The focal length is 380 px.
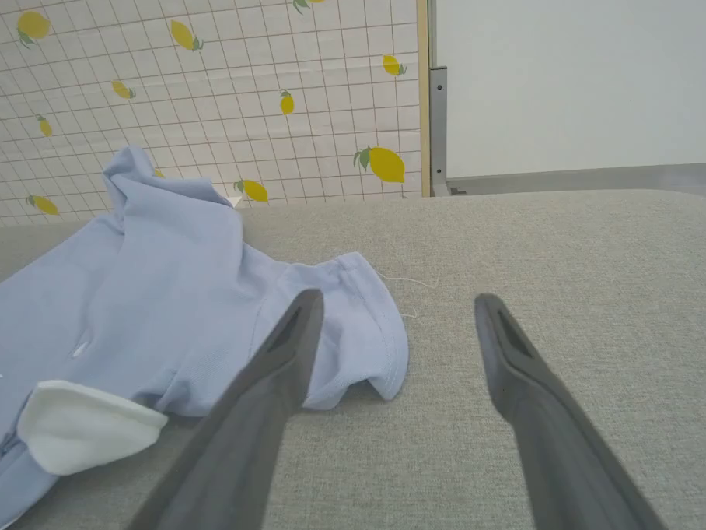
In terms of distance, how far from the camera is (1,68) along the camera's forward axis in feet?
2.840

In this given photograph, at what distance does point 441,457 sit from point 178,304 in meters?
0.212

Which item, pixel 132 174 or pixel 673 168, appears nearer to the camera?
pixel 132 174

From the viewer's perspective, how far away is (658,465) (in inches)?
6.73

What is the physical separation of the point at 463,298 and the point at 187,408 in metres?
0.188

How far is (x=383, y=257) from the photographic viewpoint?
12.99 inches

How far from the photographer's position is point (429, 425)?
0.203 m

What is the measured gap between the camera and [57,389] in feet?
0.576

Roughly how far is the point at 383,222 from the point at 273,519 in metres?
0.267

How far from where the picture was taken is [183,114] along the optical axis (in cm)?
89.1

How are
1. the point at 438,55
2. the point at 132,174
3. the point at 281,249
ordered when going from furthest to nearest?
the point at 438,55 > the point at 132,174 > the point at 281,249

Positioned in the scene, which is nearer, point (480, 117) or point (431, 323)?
point (431, 323)

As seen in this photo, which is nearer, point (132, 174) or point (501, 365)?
point (501, 365)

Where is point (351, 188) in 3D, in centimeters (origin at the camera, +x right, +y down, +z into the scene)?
(0.0, -18.9, 95.8)

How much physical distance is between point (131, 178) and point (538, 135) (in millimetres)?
976

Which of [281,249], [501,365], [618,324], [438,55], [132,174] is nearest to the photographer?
[501,365]

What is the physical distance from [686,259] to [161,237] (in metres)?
0.448

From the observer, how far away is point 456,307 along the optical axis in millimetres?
268

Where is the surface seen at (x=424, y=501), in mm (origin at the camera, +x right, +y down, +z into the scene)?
(34, 110, 176)

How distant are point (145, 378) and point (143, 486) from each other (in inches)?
2.39

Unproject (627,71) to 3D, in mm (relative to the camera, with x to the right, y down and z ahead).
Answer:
(678, -479, 884)

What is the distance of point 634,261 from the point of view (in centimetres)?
29.0

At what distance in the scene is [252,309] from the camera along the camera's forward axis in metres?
0.283
